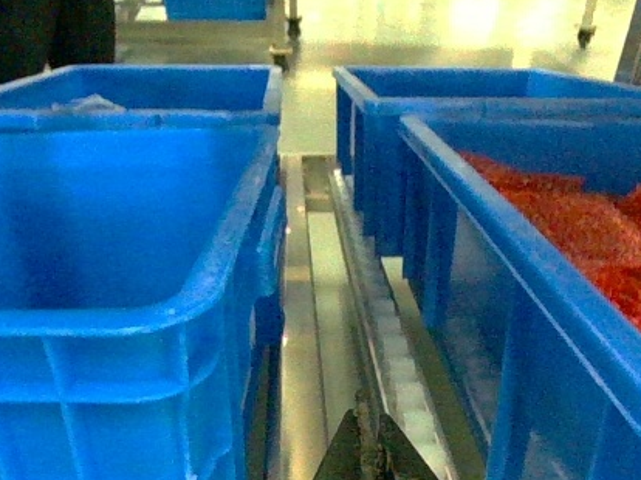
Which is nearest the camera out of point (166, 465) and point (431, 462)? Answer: Point (166, 465)
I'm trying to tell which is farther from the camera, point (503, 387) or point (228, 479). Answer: Point (503, 387)
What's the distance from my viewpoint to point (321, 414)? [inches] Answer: 16.9 inches
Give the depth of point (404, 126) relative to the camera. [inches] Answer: 23.3 inches
